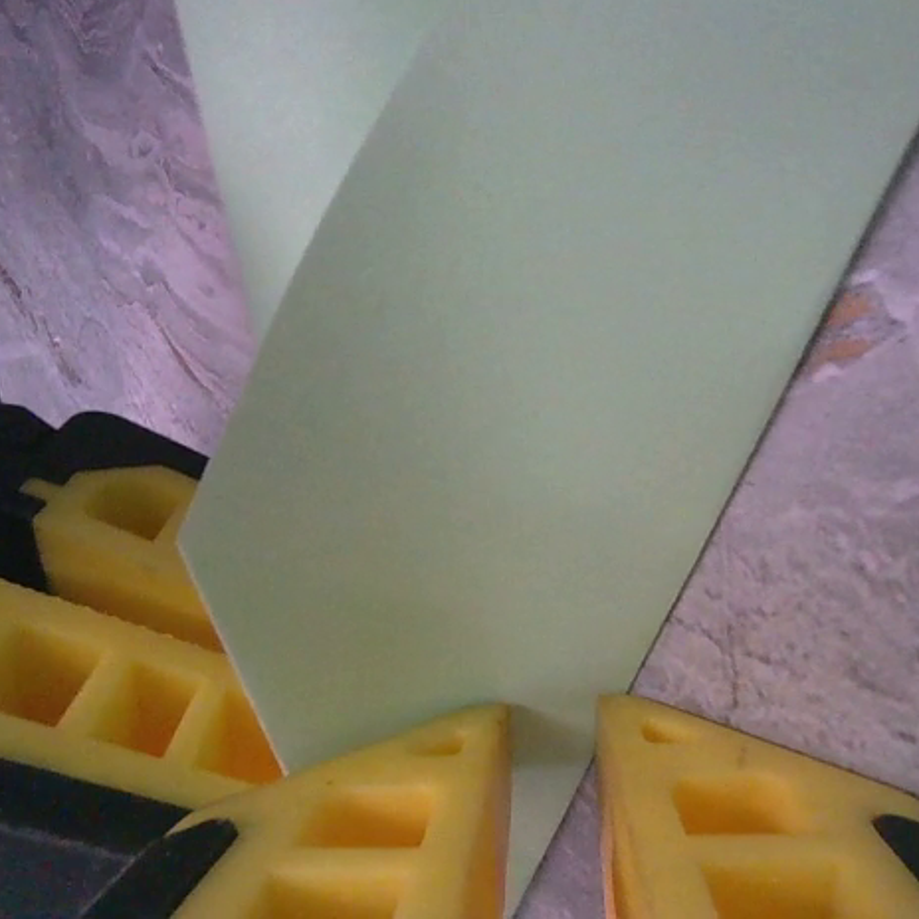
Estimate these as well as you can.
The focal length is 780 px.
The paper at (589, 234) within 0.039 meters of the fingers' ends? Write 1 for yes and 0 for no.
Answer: 0
